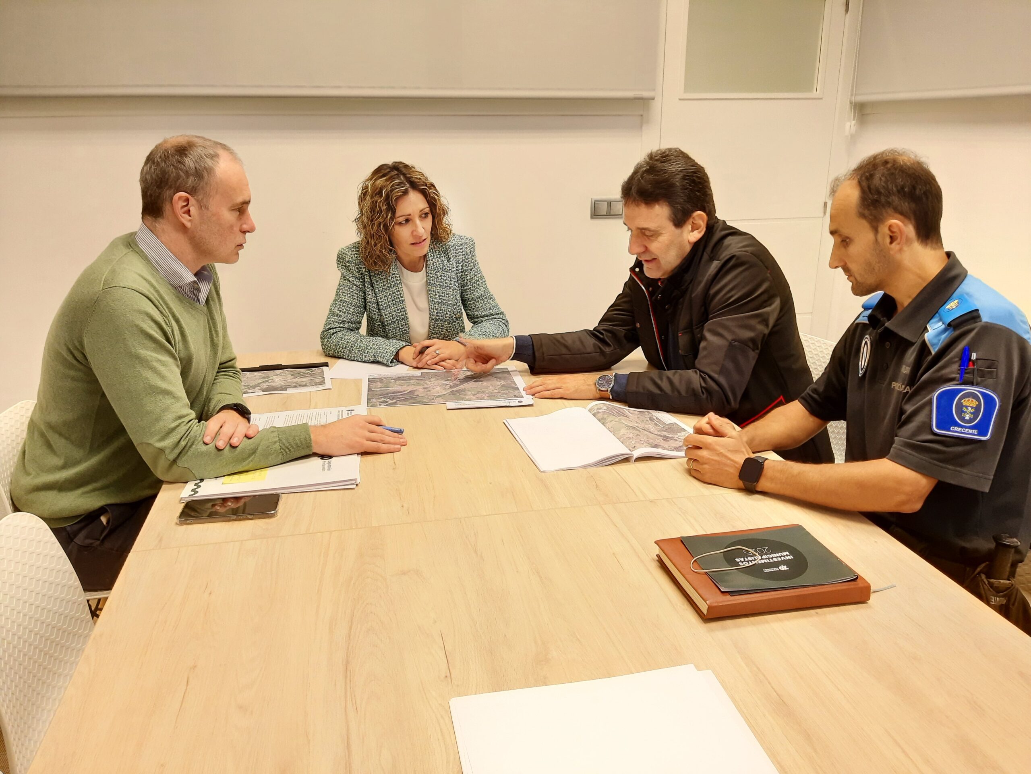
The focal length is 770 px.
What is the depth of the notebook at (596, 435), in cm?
164.1
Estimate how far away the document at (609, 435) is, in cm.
164.1
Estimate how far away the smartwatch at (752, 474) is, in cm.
135.5
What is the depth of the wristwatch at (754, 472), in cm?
135.5
